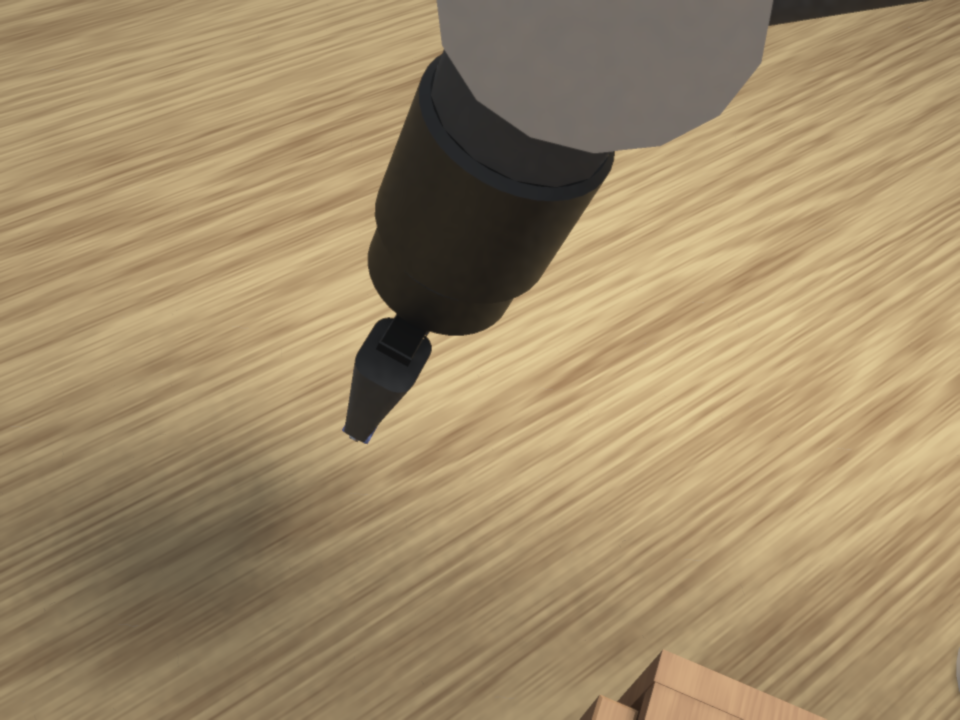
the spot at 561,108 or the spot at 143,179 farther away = The spot at 143,179.
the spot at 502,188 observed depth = 30 centimeters.
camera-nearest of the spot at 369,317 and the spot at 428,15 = The spot at 369,317.
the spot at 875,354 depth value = 74 centimeters.
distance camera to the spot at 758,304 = 75 centimeters.
